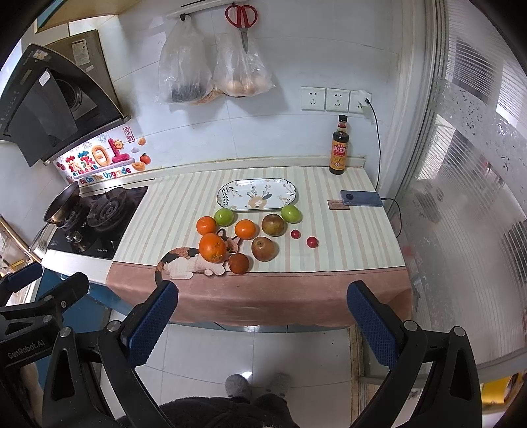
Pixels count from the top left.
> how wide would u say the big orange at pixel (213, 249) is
~8 centimetres
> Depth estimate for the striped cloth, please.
~58 centimetres
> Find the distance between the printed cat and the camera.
~58 centimetres
